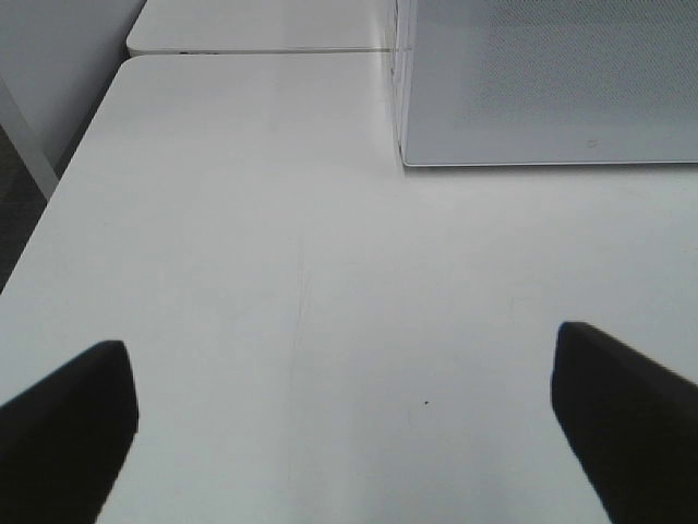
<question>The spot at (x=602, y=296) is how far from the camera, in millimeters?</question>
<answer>436 millimeters</answer>
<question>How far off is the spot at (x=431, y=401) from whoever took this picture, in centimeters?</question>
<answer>38.3 centimeters</answer>
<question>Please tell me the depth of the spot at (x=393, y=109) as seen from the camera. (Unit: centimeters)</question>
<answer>61.2 centimeters</answer>
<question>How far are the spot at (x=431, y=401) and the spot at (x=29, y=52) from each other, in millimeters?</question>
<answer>519 millimeters</answer>
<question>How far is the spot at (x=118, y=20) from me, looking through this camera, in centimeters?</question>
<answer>72.4 centimeters</answer>
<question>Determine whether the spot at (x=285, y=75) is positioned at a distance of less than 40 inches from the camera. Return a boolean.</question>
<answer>true</answer>
